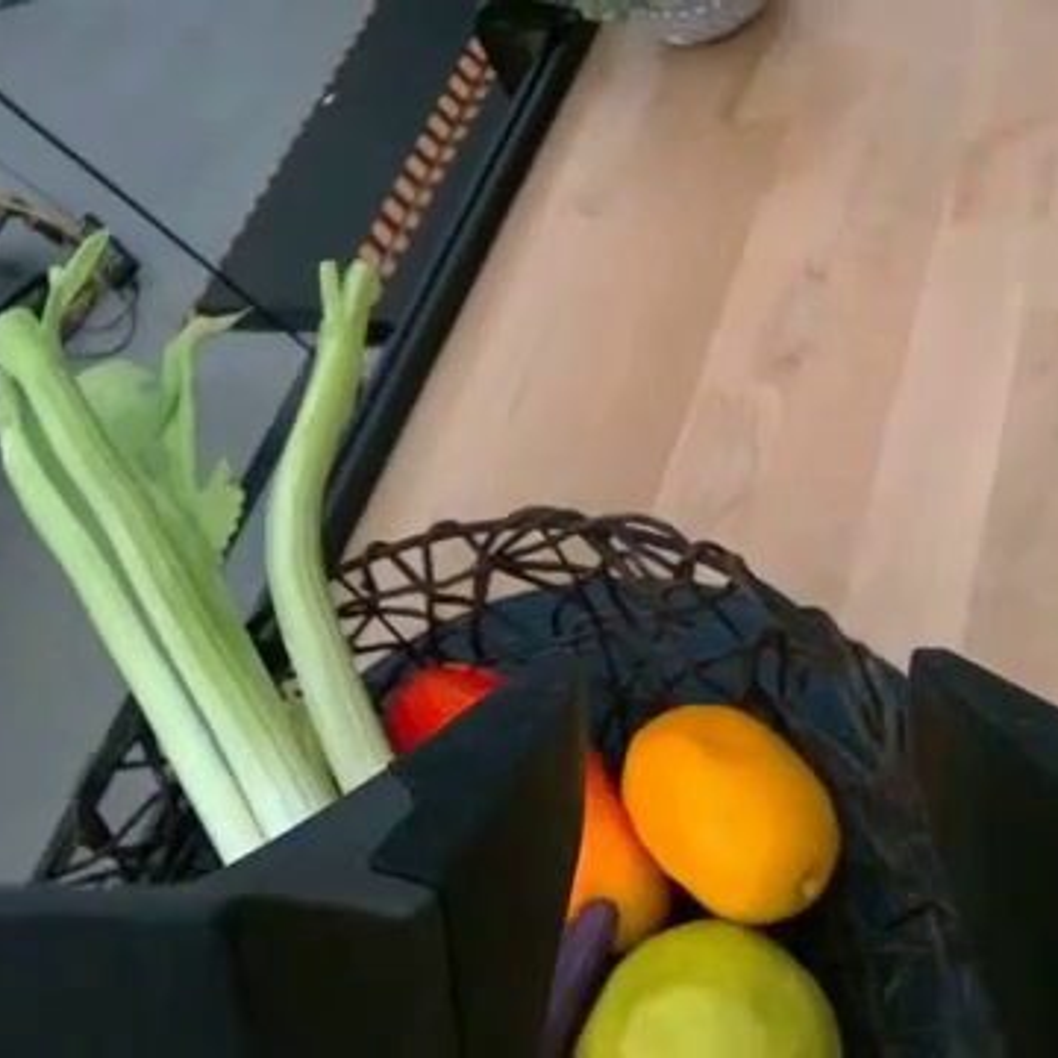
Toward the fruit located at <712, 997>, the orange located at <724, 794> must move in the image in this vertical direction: down.
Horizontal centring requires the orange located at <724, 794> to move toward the left.
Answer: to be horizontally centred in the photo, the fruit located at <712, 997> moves left.
